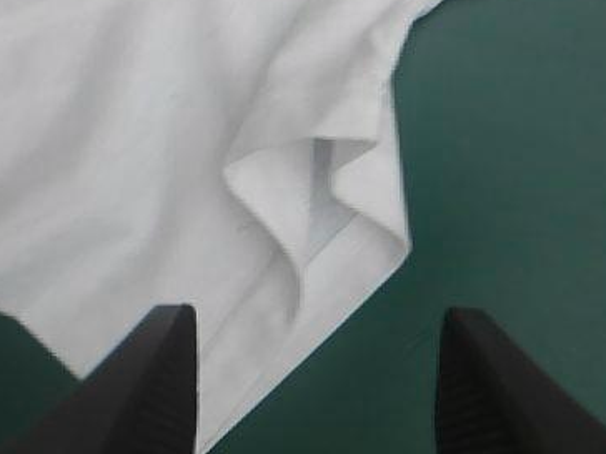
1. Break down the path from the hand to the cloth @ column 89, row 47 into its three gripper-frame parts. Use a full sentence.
For the tool tip to get to the cloth @ column 89, row 47, move it 7.9 cm left, 0.4 cm up and 18.1 cm forward.
